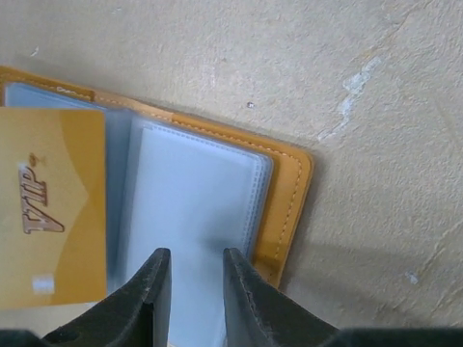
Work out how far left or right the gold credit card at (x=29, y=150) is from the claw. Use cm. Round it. I'd say 6 cm left.
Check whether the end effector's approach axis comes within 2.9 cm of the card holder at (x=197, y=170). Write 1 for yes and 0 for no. 1
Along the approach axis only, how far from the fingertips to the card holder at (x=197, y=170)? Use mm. Roughly 27 mm ahead of the tips.
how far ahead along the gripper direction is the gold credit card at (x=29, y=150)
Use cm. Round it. Approximately 3 cm.
